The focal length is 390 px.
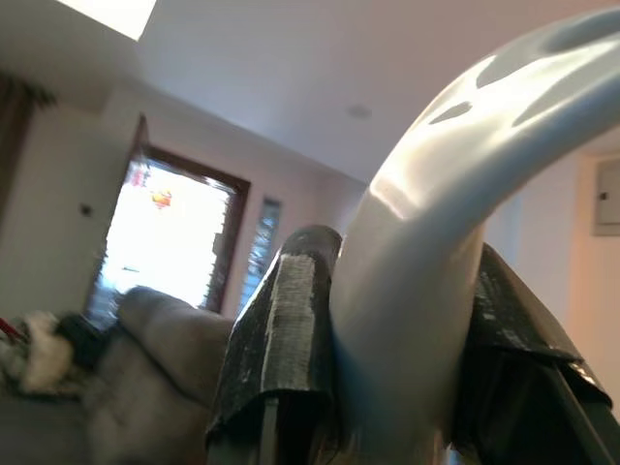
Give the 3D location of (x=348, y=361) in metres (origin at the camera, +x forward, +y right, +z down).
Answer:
(0.059, 0.006, 0.020)

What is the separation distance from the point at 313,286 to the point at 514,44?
0.055 metres

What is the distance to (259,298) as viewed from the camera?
0.216 feet

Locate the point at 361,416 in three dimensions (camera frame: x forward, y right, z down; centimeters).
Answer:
(6.2, 0.8, 3.0)

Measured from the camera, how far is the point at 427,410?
0.199 feet

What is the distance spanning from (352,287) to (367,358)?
0.011 m

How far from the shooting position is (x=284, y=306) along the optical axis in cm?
6.1

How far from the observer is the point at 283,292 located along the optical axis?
6.3 centimetres

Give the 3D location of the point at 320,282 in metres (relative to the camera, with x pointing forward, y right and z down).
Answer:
(0.065, 0.002, 0.009)

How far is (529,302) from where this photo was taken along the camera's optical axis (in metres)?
0.061

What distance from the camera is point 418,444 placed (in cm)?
6.3

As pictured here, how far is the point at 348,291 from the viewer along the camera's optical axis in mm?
58

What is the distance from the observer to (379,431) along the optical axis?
0.203 feet

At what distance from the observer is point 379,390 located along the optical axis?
59 mm

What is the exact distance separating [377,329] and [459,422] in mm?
23

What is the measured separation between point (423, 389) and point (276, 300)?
26 mm
